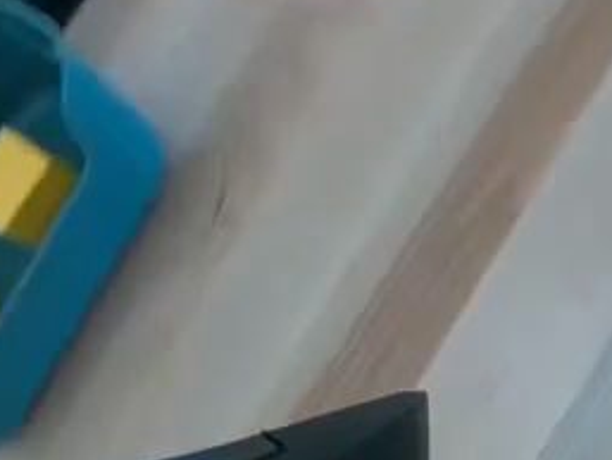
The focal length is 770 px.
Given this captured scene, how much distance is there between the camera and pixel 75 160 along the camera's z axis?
33.5cm

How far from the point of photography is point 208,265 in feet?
0.947

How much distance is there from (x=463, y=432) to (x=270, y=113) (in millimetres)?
140

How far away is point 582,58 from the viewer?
0.243 metres

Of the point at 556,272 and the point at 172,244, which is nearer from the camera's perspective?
the point at 556,272

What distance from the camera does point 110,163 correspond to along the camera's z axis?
0.281 m

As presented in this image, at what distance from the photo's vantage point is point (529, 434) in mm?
211

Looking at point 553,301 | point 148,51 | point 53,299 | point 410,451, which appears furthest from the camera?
point 148,51

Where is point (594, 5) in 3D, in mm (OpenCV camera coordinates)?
(95, -75, 247)

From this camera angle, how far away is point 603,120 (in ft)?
0.760

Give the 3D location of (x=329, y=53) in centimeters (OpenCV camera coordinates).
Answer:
(1.0, -6.4, 29.4)

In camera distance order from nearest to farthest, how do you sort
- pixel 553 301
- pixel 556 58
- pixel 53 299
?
1. pixel 553 301
2. pixel 556 58
3. pixel 53 299

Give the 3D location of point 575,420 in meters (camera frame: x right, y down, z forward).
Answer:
(0.075, 0.054, 0.206)

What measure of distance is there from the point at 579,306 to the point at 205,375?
0.129m

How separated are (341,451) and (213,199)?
0.746 ft

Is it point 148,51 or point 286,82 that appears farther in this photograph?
point 148,51

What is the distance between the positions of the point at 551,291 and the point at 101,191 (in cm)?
15.4

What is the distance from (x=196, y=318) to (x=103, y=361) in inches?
1.57

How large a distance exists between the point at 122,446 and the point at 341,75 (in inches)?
5.94

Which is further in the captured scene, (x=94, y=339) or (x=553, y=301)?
(x=94, y=339)

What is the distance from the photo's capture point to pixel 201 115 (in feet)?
1.031

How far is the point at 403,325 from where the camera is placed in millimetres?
242

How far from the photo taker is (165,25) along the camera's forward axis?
34.0 cm
